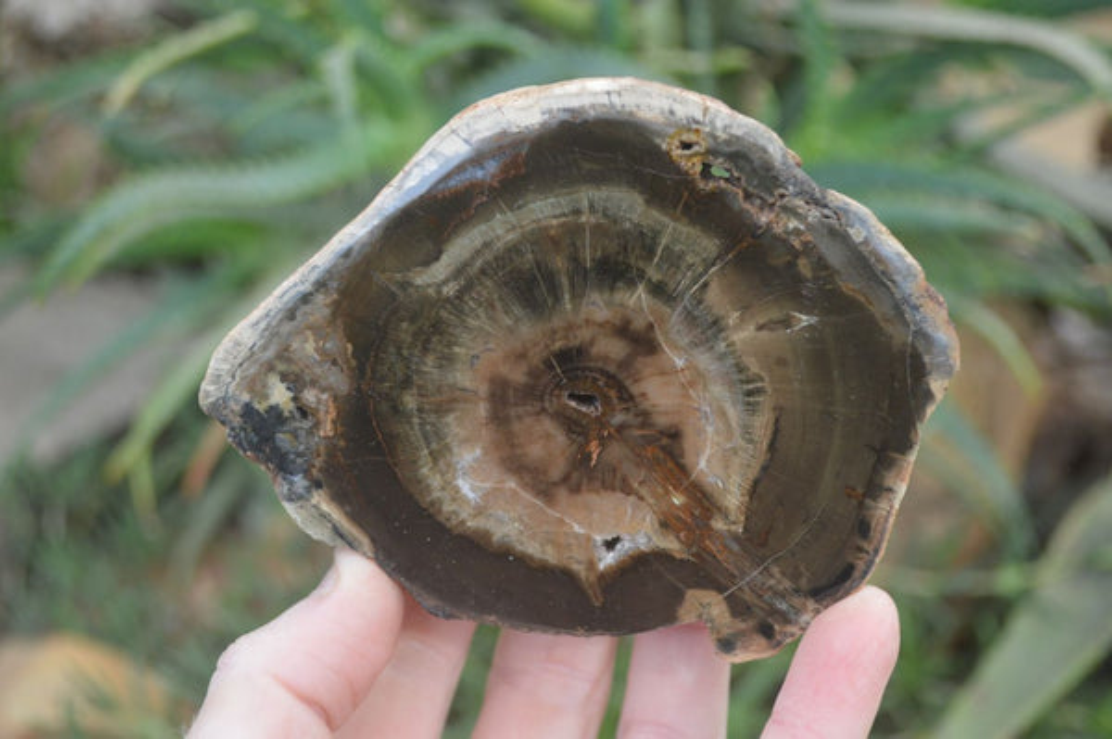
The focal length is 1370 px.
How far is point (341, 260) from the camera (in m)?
0.188
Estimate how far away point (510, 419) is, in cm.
20.5
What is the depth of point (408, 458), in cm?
20.2
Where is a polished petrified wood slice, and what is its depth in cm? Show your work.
Position in the image: (597, 375)
Opposite edges: (214, 363), (942, 380)
Span in the image = √((942 - 214)² + (380 - 363)²) = 728 px
Actual span ≈ 10.5 cm
Distance = focal length × actual span / span in the image = 1370 × 10.5 / 728 = 19.8 cm
